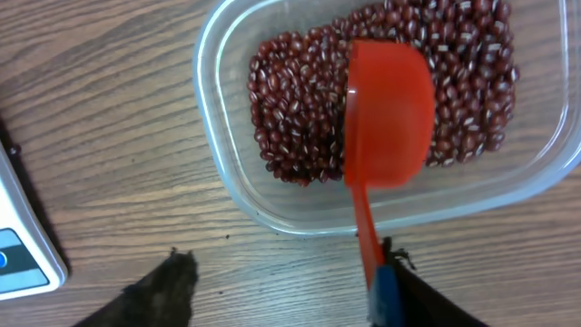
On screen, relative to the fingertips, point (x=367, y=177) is higher.
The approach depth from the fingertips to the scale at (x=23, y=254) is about 10 centimetres.
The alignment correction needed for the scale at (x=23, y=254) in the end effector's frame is 20 centimetres left and 9 centimetres down.
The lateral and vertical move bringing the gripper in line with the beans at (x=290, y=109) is 0 centimetres right and 3 centimetres up.
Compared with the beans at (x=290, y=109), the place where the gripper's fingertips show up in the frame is lower.
